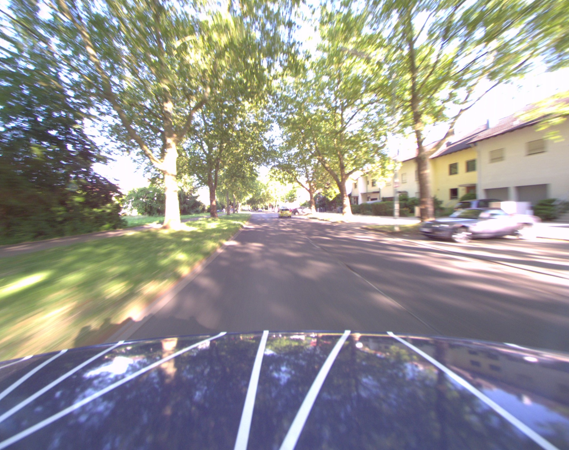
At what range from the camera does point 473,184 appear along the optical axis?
81.2 feet

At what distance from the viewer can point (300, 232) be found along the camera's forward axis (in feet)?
51.5

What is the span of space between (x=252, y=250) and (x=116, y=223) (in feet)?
45.9

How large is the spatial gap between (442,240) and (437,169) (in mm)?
24679

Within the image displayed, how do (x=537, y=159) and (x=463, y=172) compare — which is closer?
(x=537, y=159)

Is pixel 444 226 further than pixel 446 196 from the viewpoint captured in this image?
No

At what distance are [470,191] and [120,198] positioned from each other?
1303 inches

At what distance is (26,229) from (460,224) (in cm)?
1852

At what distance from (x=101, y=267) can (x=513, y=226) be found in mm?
13584

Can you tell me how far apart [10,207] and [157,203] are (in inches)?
1701

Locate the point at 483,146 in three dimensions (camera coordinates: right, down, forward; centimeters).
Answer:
(1735, -694, 2228)

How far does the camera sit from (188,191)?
62.2m

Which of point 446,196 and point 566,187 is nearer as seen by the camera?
point 566,187

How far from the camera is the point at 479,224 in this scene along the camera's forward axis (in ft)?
31.2

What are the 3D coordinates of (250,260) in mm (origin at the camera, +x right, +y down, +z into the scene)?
(-1143, 1109, 7678)

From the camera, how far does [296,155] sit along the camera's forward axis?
114 feet

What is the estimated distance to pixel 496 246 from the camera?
31.3ft

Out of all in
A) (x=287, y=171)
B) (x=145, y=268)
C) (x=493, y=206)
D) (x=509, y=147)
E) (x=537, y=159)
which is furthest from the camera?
(x=287, y=171)

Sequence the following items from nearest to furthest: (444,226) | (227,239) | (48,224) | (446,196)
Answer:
(444,226)
(227,239)
(48,224)
(446,196)

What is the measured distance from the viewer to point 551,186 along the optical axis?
1776 cm

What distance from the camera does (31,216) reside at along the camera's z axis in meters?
11.7

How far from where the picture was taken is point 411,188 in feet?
107

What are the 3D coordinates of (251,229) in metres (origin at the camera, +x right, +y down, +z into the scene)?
(-2.67, 0.35, 18.55)
